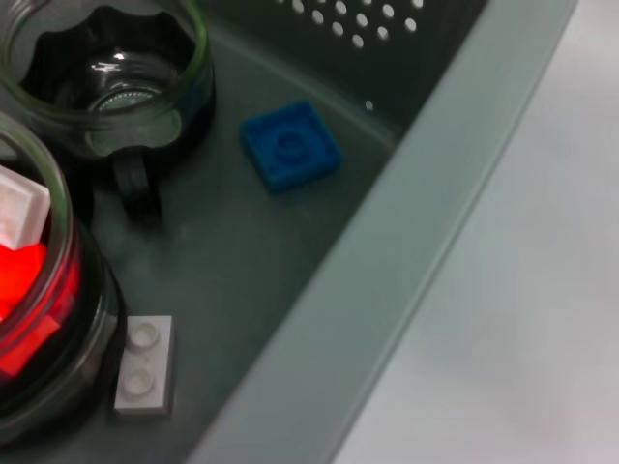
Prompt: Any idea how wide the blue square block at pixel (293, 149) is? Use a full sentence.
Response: Side to side, the width of the blue square block at pixel (293, 149) is about 3 centimetres.

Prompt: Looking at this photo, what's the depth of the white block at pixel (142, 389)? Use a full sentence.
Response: In camera coordinates, the white block at pixel (142, 389) has a depth of 19 centimetres.

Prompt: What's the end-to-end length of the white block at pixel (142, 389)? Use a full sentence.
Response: Tip to tip, the white block at pixel (142, 389) measures about 3 centimetres.

